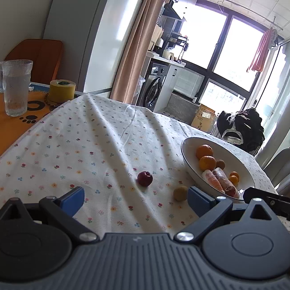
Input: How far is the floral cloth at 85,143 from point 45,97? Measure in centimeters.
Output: 24.9 cm
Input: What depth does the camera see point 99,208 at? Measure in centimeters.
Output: 20.1 cm
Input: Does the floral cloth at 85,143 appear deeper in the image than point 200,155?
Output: no
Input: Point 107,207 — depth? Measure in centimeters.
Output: 20.6 cm
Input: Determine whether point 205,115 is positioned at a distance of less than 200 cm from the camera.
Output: no
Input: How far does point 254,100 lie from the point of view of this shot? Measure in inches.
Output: 84.5 in
